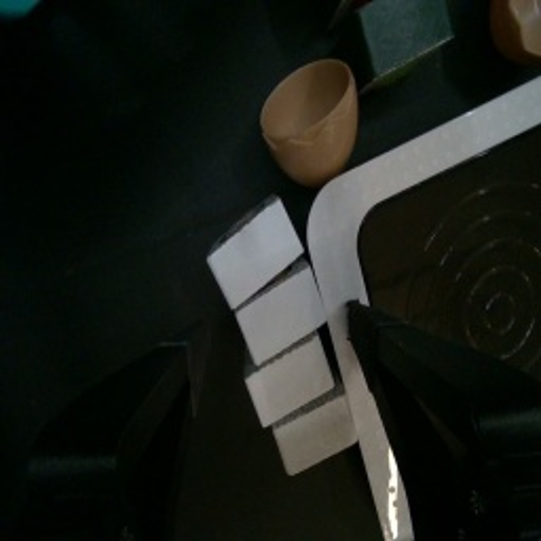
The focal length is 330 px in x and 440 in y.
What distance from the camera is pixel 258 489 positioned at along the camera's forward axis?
0.19m

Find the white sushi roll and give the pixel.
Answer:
(277,347)

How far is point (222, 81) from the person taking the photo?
0.523ft

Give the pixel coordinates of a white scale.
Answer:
[455, 233]

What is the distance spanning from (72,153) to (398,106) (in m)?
0.16

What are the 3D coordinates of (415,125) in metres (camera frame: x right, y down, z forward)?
(0.070, -0.054, 0.160)

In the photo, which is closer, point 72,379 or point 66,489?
point 66,489

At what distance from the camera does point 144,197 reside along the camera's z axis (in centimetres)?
16.6

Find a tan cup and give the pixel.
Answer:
(311, 110)

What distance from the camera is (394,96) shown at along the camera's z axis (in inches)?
6.27

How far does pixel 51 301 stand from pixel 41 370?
1.20 inches

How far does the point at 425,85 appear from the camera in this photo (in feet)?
0.52

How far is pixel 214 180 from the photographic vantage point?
0.17 meters

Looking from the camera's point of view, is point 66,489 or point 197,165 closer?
point 66,489

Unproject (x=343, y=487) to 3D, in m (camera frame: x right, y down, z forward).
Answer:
(0.041, 0.091, 0.187)

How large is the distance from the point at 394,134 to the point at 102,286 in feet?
0.52

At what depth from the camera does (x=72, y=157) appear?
0.16 meters

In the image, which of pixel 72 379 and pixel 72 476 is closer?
pixel 72 476

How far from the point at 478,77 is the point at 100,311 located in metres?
0.21

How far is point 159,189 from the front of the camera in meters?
0.17
